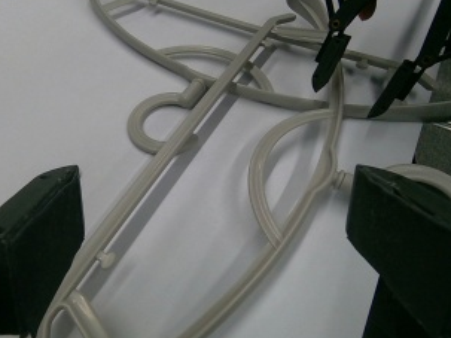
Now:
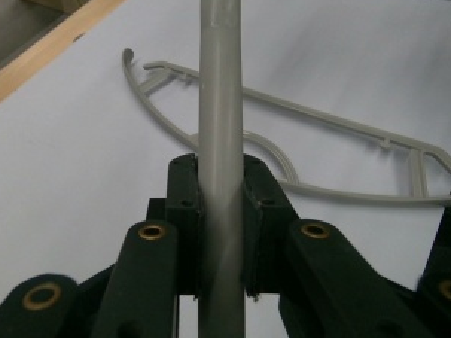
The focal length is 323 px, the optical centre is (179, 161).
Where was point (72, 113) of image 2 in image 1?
[24, 30]
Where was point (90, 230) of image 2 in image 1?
[33, 134]
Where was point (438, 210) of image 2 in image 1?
[417, 124]
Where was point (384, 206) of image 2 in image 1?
[364, 117]
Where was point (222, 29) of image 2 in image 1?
out of view
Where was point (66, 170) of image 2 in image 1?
[10, 79]
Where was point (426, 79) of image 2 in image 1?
[397, 20]
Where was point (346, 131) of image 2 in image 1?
hidden
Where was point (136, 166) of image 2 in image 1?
[94, 77]
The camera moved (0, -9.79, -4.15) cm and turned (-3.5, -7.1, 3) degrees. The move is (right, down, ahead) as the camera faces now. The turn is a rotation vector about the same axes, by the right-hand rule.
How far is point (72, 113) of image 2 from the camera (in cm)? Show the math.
Same point in image 1: (24, 30)
Lens distortion: small
With the camera's turn undone = (24, 30) rotated by (3.5, 7.1, -3) degrees = (61, 21)
Disparity in y = 21 − 113 = -92 px
Pixels from centre = 21 − 161 = -140 px
Depth = (focal length × move down − pixels from centre × move ahead) ÷ disparity = (323 × (-9.79) − (-140) × (-4.15)) ÷ (-92) = (-3162.17 − 581) ÷ (-92) = -3743.17 ÷ (-92) = 40.7 cm
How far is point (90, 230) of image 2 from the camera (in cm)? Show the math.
Same point in image 1: (33, 134)
Lens distortion: small
With the camera's turn undone = (33, 134) rotated by (3.5, 7.1, -3) degrees = (76, 122)
Disparity in y = 122 − 230 = -108 px
Pixels from centre = 122 − 161 = -39 px
Depth = (focal length × move down − pixels from centre × move ahead) ÷ disparity = (323 × (-9.79) − (-39) × (-4.15)) ÷ (-108) = (-3162.17 − 161.85) ÷ (-108) = -3324.02 ÷ (-108) = 30.8 cm
